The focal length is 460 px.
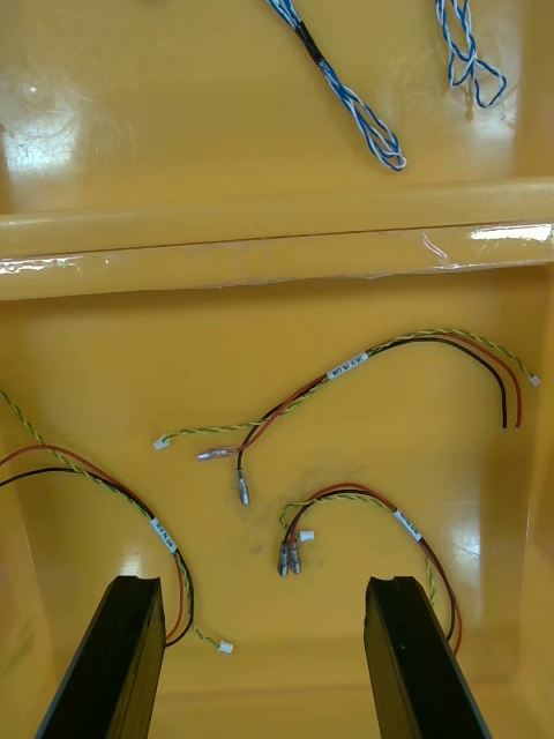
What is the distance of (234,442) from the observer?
25.4 cm

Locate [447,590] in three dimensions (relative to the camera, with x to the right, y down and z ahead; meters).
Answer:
(0.112, 0.138, 0.280)

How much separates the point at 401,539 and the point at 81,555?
0.192 metres

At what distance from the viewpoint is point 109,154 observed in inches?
8.55

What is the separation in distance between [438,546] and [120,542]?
0.190m

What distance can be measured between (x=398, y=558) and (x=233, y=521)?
0.103 m

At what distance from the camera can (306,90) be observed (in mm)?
210

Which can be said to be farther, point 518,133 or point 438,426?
point 438,426

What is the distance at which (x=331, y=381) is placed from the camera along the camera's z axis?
0.246 m

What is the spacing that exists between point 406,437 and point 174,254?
0.163m

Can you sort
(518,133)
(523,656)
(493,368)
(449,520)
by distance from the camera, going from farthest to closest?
(523,656), (449,520), (493,368), (518,133)

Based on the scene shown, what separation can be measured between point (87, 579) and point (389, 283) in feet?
0.813

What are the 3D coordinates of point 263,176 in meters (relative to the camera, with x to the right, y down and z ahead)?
(-0.002, -0.094, 0.220)

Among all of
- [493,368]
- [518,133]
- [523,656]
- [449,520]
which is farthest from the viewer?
[523,656]

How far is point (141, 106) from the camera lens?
0.212m

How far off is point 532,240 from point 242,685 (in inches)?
12.19

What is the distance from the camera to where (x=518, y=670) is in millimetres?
294

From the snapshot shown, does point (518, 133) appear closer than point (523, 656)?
Yes

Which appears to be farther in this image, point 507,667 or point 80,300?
point 507,667

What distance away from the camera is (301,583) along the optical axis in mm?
278

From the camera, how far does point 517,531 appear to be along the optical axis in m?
0.271

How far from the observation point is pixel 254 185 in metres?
0.221

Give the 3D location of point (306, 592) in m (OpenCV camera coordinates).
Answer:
(0.024, 0.138, 0.280)
